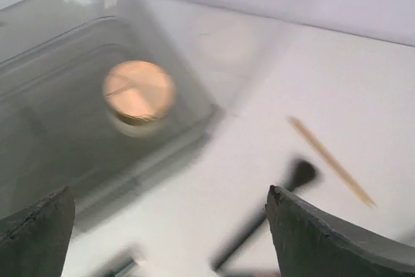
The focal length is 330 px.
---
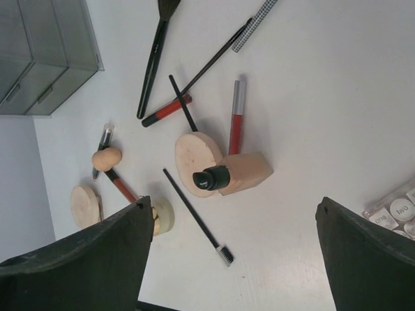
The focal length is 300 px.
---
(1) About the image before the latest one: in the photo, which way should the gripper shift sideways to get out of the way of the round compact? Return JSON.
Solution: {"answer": "right"}
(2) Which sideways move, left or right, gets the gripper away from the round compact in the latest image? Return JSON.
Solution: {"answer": "left"}
